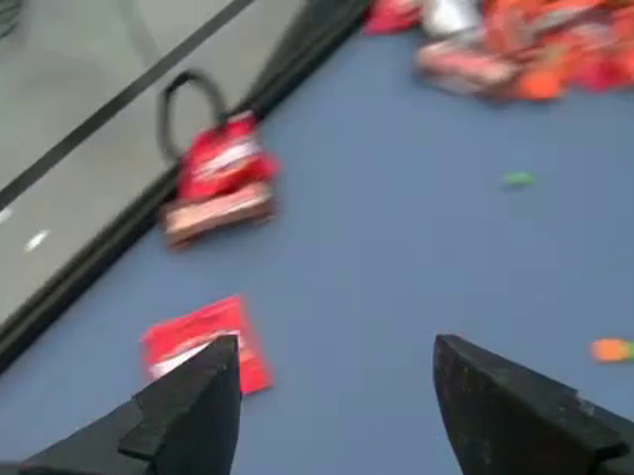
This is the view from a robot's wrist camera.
How far do the arm's fingertips sit from the orange-red candy wrapper located at (182, 335), in cm? A rough figure will do. Leave out the unit. 26
